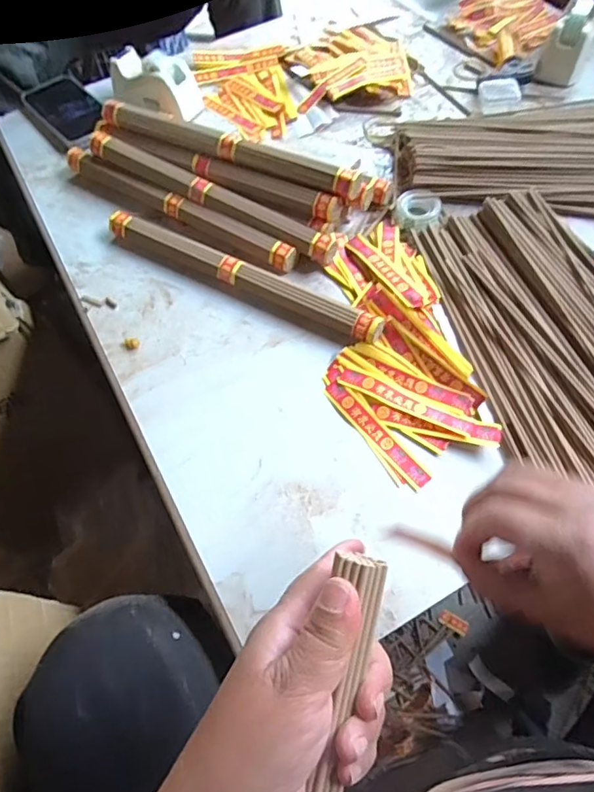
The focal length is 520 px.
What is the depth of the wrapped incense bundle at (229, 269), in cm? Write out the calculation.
Edge pixels: (108, 225), (378, 339)
Actual size ≈ 29.7 cm
Size in pixels = sqrt((378 - 108)^2 + (339 - 225)^2) = 293 px
Depth = focal length * actual size / size in pixels = 520 * 29.7 / 293 = 52.7 cm
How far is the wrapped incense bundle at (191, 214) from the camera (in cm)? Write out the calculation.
Edge pixels: (67, 161), (293, 266)
Actual size ≈ 27.6 cm
Size in pixels = sqrt((293 - 67)^2 + (266 - 161)^2) = 249 px
Depth = focal length * actual size / size in pixels = 520 * 27.6 / 249 = 57.6 cm
